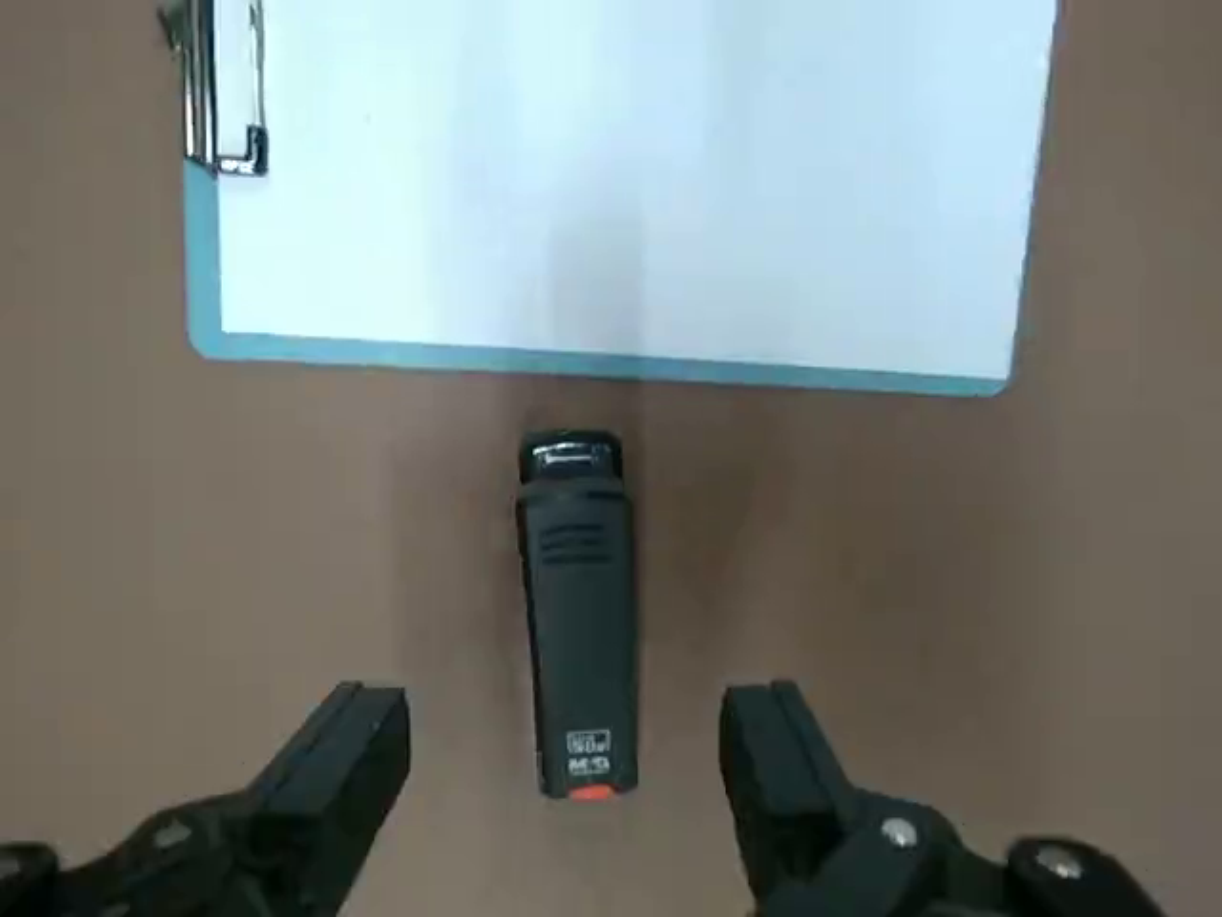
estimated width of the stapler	3 centimetres
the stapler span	12 centimetres
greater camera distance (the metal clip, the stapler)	the metal clip
